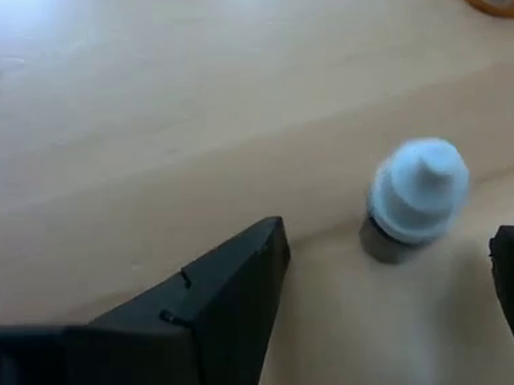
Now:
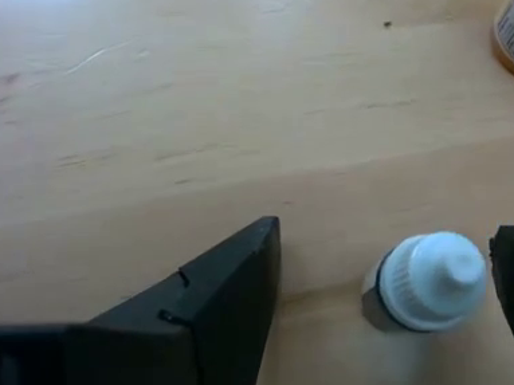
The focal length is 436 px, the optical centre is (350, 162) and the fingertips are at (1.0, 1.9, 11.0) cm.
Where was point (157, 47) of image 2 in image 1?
[129, 30]
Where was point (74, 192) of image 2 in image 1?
[69, 171]
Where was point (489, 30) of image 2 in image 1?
out of view
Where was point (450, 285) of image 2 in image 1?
[431, 178]
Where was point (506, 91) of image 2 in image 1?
[475, 27]
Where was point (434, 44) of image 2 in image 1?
out of view
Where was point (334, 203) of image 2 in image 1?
[324, 152]
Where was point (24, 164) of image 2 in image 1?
[17, 151]
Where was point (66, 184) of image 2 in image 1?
[60, 165]
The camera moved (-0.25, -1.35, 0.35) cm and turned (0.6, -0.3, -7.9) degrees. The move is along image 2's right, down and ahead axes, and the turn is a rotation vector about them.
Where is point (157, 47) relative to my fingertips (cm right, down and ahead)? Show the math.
Match in image 1: (129, 30)
Lens distortion: small
Corrected for the turn = (129, 30) rotated by (-0.6, 0.3, 7.9) degrees = (152, 7)
Disparity in y = 7 − 47 = -40 px
Pixels from centre = 7 − 162 = -155 px
Depth = (focal length × move down − pixels from centre × move ahead) / disparity = (436 × (-1.35) − (-155) × 0.35) / (-40) = (-588.6 − (-54.25)) / (-40) = -534.35 / (-40) = 13.4 cm
Right of the camera = (x − centre x) × depth / focal length = (157 − 350) × 13.4 / 436 = -5.9 cm
Down from the camera = (y − centre y) × depth / focal length = (47 − 162) × 13.4 / 436 = -3.5 cm
Offset = (right, down, depth) − fingertips = (-5.9, -3.5, 13.4) − (1.0, 1.9, 11.0) = (-6.9, -5.4, 2.4) cm
Is that point where the fingertips would close? no
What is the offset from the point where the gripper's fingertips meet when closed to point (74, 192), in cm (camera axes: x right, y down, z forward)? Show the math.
Match in image 1: (69, 171)
Lens distortion: small
Corrected for the turn = (69, 171) rotated by (-0.6, 0.3, 7.9) degrees = (73, 137)
Disparity in y = 137 − 192 = -55 px
Pixels from centre = 137 − 162 = -25 px
Depth = (focal length × move down − pixels from centre × move ahead) / disparity = (436 × (-1.35) − (-25) × 0.35) / (-55) = (-588.6 − (-8.75)) / (-55) = -579.85 / (-55) = 10.5 cm
Right of the camera = (x − centre x) × depth / focal length = (74 − 350) × 10.5 / 436 = -6.6 cm
Down from the camera = (y − centre y) × depth / focal length = (192 − 162) × 10.5 / 436 = 0.7 cm
Offset = (right, down, depth) − fingertips = (-6.6, 0.7, 10.5) − (1.0, 1.9, 11.0) = (-7.6, -1.2, -0.5) cm
Is that point where the fingertips would close? no
